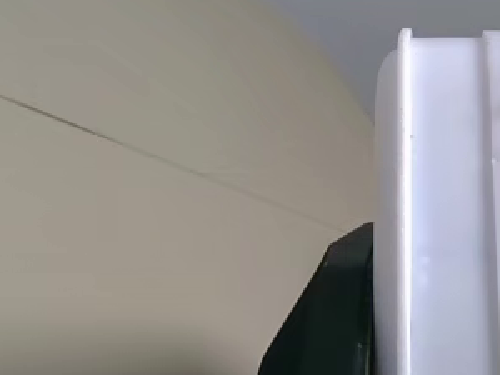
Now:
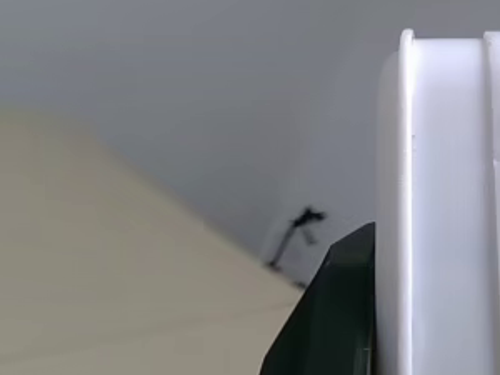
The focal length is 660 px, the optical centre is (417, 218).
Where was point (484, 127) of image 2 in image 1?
moved
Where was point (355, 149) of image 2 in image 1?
out of view
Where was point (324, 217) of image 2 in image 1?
hidden
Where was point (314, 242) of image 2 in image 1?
hidden
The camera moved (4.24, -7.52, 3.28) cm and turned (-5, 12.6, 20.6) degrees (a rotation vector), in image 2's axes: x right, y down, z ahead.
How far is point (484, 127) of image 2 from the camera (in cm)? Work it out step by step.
Same point in image 1: it moved, so can't triangulate
Depth ≈ 9.8 cm
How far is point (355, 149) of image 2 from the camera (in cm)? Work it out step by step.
Same point in image 1: out of view, so can't triangulate
Depth ≈ 245.1 cm
